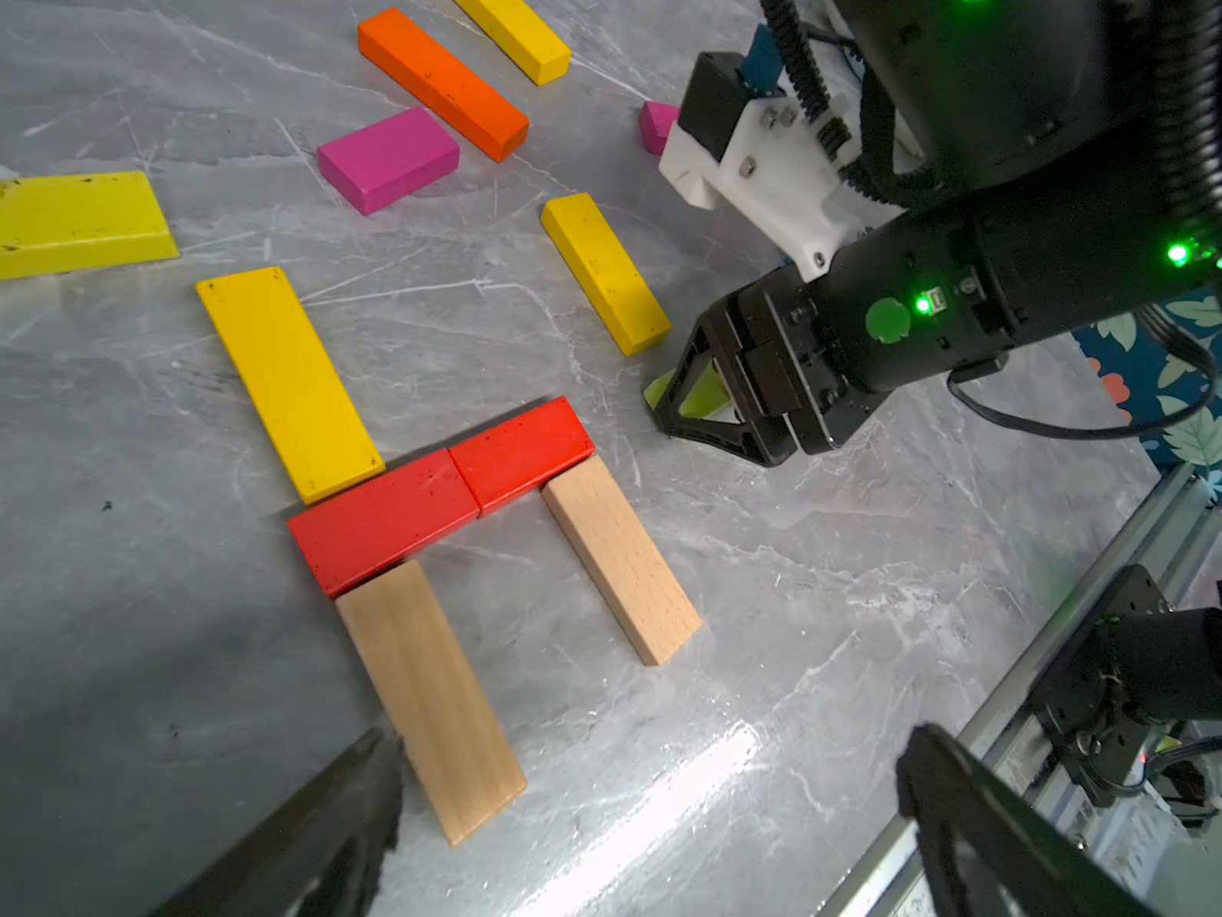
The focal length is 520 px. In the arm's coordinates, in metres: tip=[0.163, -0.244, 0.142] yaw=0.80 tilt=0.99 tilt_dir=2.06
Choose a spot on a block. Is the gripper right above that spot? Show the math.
Block: pixel (65, 221)
Going straight down, the gripper lands at: (523, 737)
Offset right in the image ≈ -0.184 m
Offset up in the image ≈ 0.157 m
Image right, in the arm's axes = (cos(yaw), sin(yaw)) = (cos(0.80), sin(0.80)) = (0.697, 0.717)
Image up, in the arm's axes = (-sin(yaw), cos(yaw)) = (-0.717, 0.697)
Move = offset right * image right + offset up * image up = -0.184 * (0.697, 0.717) + 0.157 * (-0.717, 0.697) = (-0.241, -0.022) m
Target = tip + move = (0.163, -0.244) + (-0.241, -0.022) = (-0.078, -0.266) m
Length of the move = sqrt((-0.241)^2 + (-0.022)^2) = 0.242 m
Lined up (within 0.02 m)? 0.242 >= 0.02, so no
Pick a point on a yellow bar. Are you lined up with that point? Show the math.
Yellow bar: pixel (594, 253)
Going straight down, the gripper lands at: (523, 737)
Offset right in the image ≈ 0.008 m
Offset up in the image ≈ 0.224 m
Image right, in the arm's axes = (cos(yaw), sin(yaw)) = (cos(0.80), sin(0.80)) = (0.697, 0.717)
Image up, in the arm's axes = (-sin(yaw), cos(yaw)) = (-0.717, 0.697)
Move = offset right * image right + offset up * image up = 0.008 * (0.697, 0.717) + 0.224 * (-0.717, 0.697) = (-0.155, 0.162) m
Target = tip + move = (0.163, -0.244) + (-0.155, 0.162) = (0.008, -0.082) m
Length of the move = sqrt((-0.155)^2 + 0.162^2) = 0.224 m
Lined up (within 0.02 m)? 0.224 >= 0.02, so no
